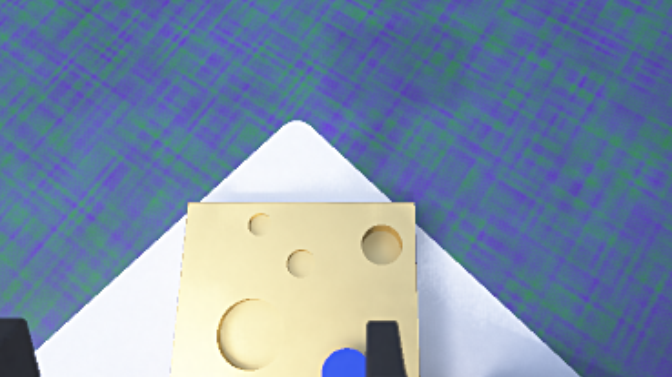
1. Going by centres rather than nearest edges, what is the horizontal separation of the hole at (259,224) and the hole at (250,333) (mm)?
52 millimetres
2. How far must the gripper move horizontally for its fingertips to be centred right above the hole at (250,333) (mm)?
18 millimetres
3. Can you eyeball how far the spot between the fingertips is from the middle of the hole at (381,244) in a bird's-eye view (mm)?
64 millimetres
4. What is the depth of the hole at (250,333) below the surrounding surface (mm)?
6 millimetres
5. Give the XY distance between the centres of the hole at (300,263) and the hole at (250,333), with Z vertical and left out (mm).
39 millimetres
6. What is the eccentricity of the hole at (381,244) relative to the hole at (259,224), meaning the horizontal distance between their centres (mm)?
60 millimetres
